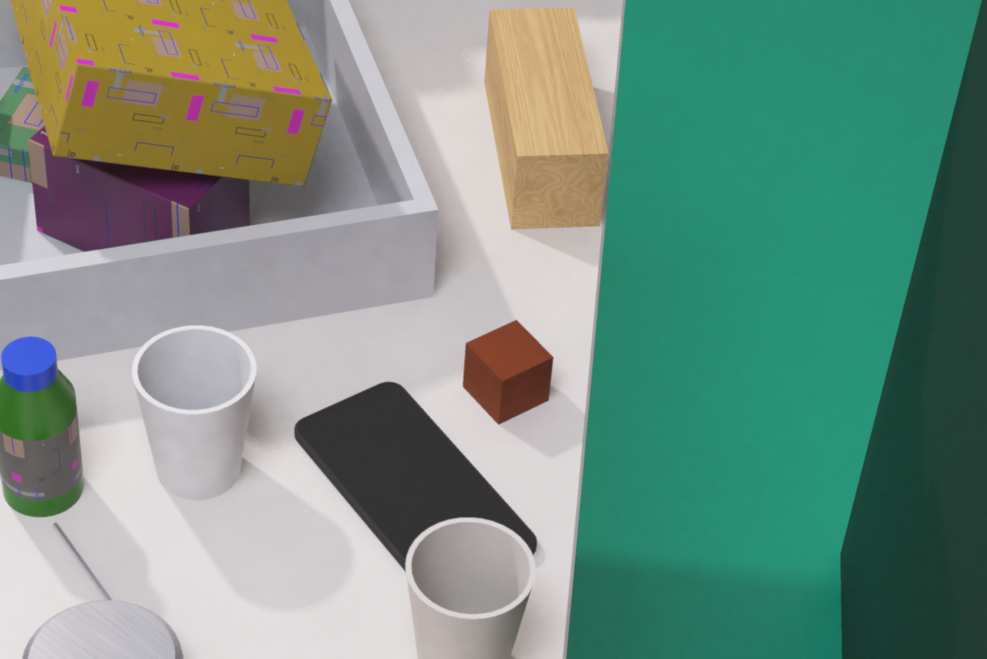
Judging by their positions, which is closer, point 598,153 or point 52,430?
point 52,430

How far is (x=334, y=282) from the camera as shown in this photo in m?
1.463

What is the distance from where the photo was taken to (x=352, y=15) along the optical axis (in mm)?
1580

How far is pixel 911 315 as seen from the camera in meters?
1.992

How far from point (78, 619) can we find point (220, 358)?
183 millimetres

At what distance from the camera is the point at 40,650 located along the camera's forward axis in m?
1.239

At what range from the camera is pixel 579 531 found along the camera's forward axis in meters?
2.275

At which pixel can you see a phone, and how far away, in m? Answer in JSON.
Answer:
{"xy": [399, 468], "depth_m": 1.382}

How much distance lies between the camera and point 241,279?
1.438m

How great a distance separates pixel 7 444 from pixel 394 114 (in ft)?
1.153

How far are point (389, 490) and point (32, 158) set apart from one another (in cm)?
32.1

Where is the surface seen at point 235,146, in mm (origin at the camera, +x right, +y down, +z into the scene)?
(-156, -111, 1418)

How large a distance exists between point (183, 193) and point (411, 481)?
0.231 m

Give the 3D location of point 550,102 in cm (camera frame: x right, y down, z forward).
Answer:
(3.8, -15.0, 154.6)

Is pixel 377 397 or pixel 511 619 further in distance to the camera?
pixel 377 397

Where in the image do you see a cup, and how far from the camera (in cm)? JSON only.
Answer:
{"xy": [468, 584], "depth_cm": 128.3}

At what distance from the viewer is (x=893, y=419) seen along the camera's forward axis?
2.028 meters

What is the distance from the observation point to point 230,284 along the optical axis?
1.438 meters

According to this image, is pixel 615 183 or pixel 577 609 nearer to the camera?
pixel 577 609
